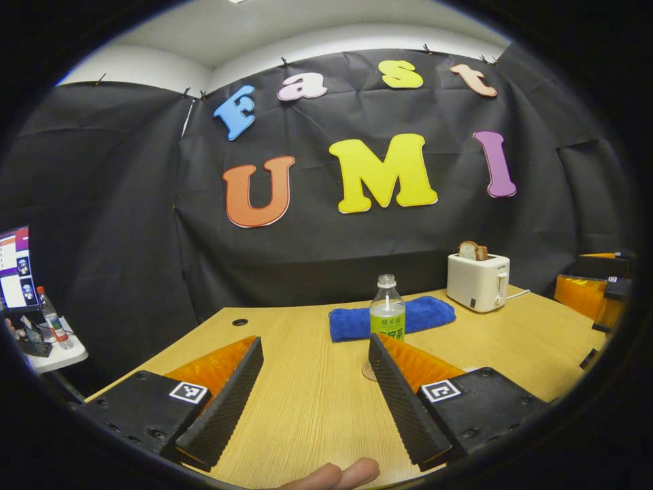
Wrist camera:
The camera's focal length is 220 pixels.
Estimate the camera's range to the white toaster seen at (478, 280).
A: 0.229 metres
B: 0.113 metres
C: 0.463 metres
D: 0.937 metres
C
Estimate the camera's range to the round coaster seen at (365, 371).
A: 0.634 metres
B: 0.312 metres
B
Estimate the camera's range to pixel (297, 235).
A: 0.405 metres
B: 0.727 metres
C: 0.225 metres
D: 1.307 metres
B
